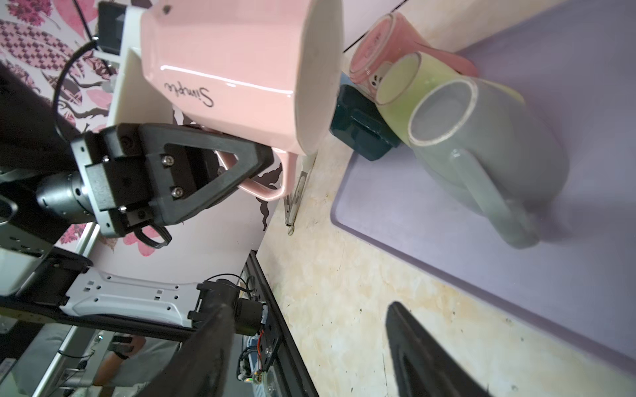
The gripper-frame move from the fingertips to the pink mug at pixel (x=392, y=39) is 91 mm to the right, 119 mm up and 237 mm forward.
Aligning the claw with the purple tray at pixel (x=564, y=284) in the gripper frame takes 172 mm to the right and 33 mm down.
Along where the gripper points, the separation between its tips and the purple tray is 48 mm.
